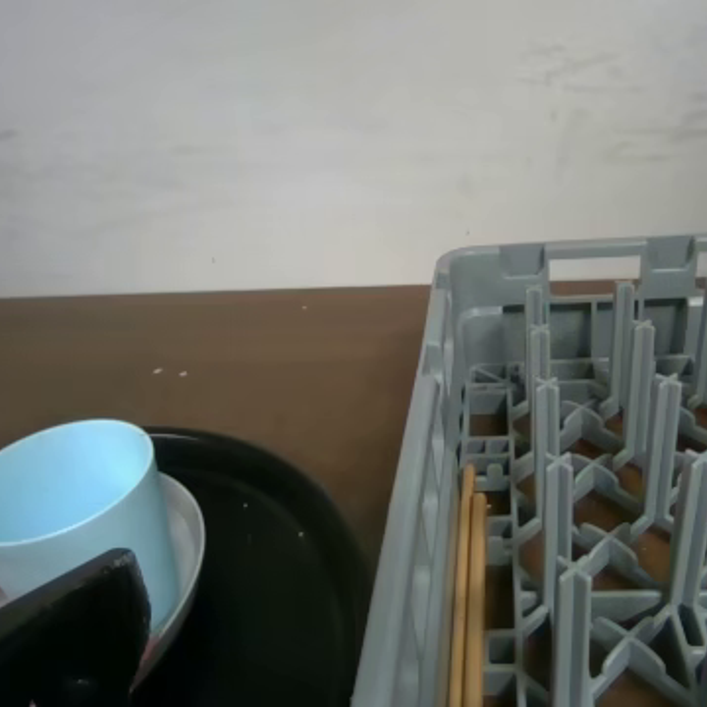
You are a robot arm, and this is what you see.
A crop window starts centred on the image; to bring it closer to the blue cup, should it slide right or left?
left
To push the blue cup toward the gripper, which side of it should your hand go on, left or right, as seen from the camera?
left
